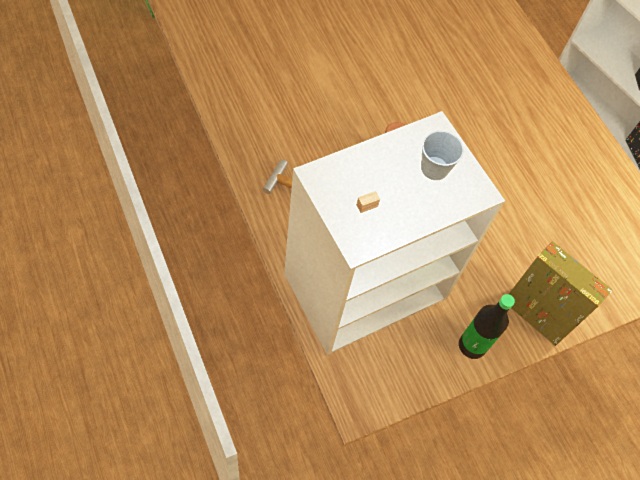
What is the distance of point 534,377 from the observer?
2.65 meters

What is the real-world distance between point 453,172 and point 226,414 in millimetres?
1343

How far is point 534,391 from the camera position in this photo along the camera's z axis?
2625mm

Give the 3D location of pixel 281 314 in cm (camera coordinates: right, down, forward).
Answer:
(-14.0, 27.2, 268.4)

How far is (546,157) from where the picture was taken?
2.23 meters

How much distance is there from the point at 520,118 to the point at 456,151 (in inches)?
34.47

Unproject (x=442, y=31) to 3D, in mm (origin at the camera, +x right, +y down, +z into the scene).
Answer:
(405, -689, 2432)

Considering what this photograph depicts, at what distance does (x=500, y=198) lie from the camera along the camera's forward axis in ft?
5.01

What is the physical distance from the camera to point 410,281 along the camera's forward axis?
179.7cm

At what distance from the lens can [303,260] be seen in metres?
1.73

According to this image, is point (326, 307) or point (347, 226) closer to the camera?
point (347, 226)

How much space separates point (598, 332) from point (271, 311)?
1167 millimetres

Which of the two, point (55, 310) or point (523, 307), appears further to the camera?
point (55, 310)

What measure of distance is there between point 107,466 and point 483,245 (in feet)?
4.58

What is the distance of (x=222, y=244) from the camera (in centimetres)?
279.6

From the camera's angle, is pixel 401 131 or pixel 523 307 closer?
pixel 401 131

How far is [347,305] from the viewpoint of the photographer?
1755 mm
